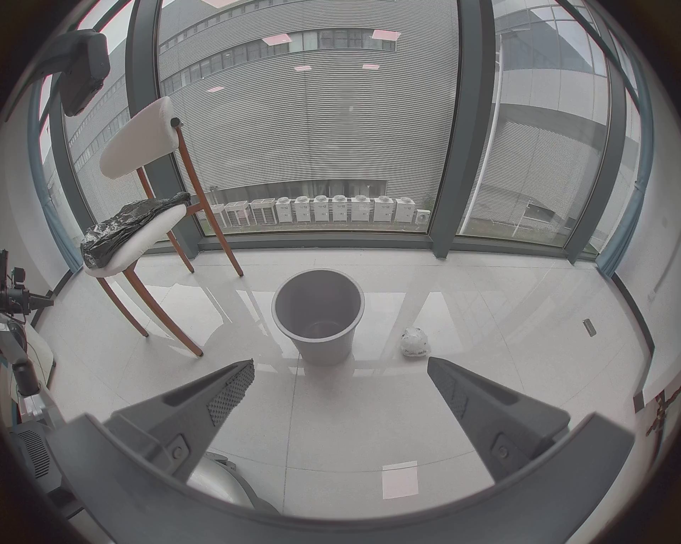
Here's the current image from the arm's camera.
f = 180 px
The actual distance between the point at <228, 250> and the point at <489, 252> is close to 137.4 cm.
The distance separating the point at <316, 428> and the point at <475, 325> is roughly 64.2 cm.
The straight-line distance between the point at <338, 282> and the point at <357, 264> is 38.1 cm.
